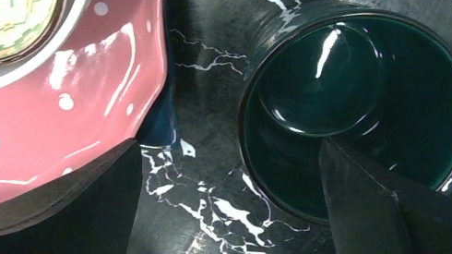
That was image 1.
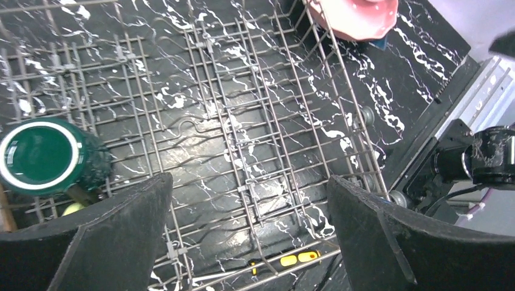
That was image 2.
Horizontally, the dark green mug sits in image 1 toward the right.
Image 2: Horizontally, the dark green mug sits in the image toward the left.
